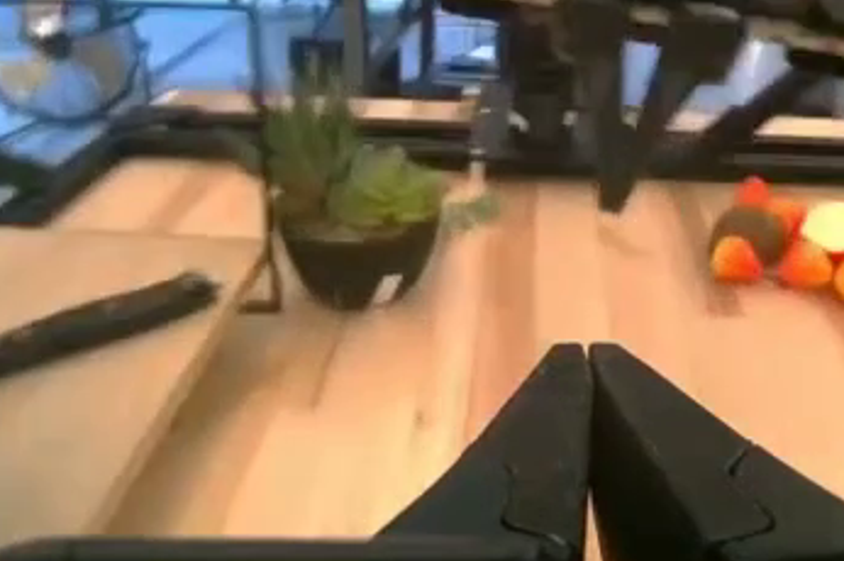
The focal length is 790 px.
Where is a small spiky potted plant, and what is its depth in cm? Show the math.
Location: (359, 203)
Edge pixels: (264, 145), (424, 265)
Span in pixels = sqrt((424 - 264)**2 + (265 - 145)**2) = 200 px
True span ~ 11.7 cm
Distance from the camera = focal length * true span / span in pixels = 790 * 11.7 / 200 = 46.2 cm
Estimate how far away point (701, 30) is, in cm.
28.4
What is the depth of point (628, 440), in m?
0.079
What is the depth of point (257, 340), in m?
0.455
